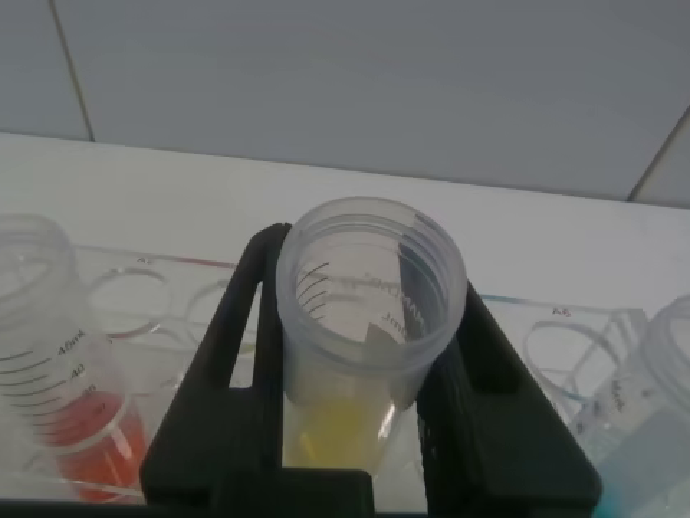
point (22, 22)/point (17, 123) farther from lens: Point (17, 123).
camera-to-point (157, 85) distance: 30.7 centimeters.
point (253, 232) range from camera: 29.0 centimeters.
